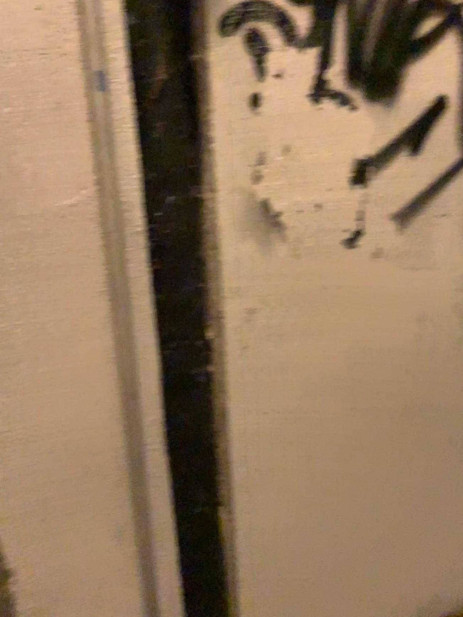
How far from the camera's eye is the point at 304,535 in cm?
130

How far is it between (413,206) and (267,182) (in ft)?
1.11

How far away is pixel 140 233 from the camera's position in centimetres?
93

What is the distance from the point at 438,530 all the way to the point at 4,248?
131 cm

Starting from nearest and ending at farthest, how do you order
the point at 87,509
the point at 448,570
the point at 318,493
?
the point at 87,509 → the point at 318,493 → the point at 448,570

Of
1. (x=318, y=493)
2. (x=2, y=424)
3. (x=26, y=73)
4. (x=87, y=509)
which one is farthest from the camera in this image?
(x=318, y=493)

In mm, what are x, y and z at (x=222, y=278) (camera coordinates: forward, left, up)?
(1016, 16, 54)

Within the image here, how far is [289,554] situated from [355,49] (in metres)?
1.07

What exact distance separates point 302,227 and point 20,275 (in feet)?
1.63

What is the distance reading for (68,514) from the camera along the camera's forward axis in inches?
39.9

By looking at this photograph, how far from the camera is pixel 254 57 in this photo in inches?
35.9

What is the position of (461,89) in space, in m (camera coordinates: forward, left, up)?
(1.06, -0.43, 0.41)

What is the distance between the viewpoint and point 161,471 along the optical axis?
110 centimetres

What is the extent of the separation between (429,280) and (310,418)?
383 mm

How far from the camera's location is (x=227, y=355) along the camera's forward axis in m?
1.07

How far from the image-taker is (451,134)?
110 cm

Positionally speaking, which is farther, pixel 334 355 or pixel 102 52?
pixel 334 355

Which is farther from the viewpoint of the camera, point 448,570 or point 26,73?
point 448,570

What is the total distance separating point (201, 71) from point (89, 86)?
0.20 meters

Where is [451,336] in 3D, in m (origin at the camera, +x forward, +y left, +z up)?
(1.26, -0.49, -0.06)

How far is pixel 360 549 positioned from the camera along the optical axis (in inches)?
55.1

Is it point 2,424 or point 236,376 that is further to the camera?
point 236,376

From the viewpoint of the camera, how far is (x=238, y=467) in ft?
3.80
